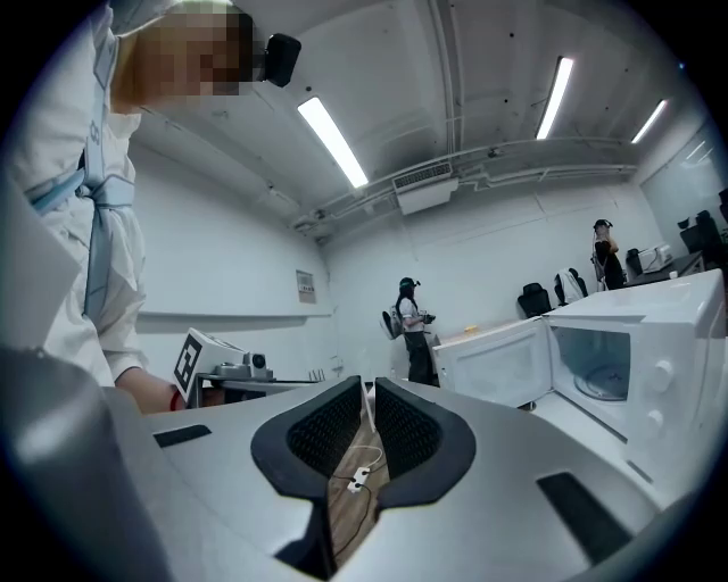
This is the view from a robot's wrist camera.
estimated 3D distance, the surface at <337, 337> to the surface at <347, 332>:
0.23 m
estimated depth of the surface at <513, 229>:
2.29 m
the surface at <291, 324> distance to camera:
2.28 m
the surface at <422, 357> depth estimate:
2.35 m
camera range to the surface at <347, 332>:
3.10 m
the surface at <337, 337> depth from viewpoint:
3.16 m
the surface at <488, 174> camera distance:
2.00 m
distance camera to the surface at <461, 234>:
2.61 m
